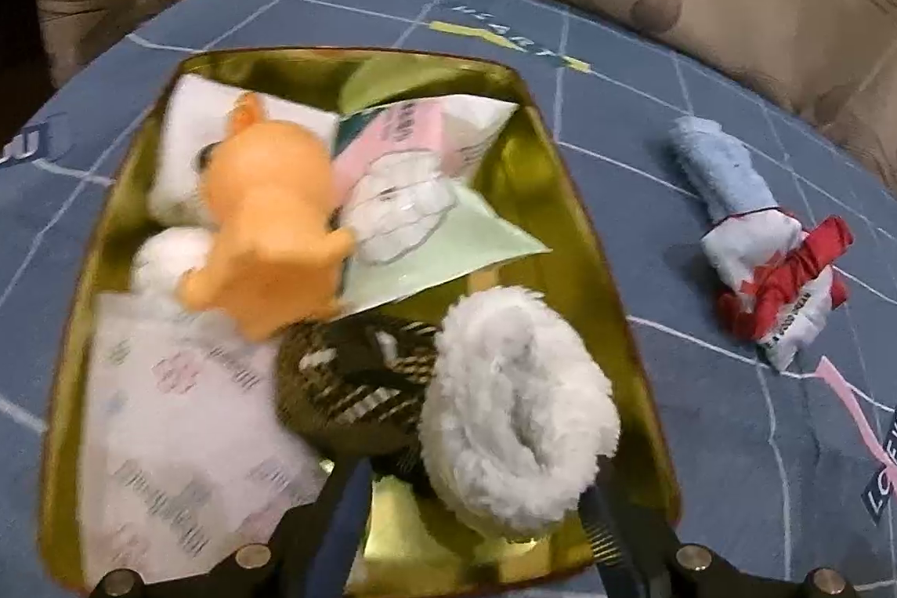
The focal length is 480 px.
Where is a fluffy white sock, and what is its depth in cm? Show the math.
Pixel: (513, 411)
Endpoints: (497, 537), (544, 302)
Size in pixels = √((544 − 497)² + (537 − 302)²) = 240 px
Physical size ≈ 5.7 cm
Depth = focal length × physical size ÷ size in pixels = 480 × 5.7 ÷ 240 = 11.4 cm
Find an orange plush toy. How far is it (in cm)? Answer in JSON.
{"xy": [269, 232], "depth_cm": 12.5}
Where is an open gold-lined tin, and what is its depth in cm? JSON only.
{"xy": [605, 294], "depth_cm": 15.8}
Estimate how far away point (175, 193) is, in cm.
16.4
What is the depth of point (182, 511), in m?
0.109
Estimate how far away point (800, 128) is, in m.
0.450
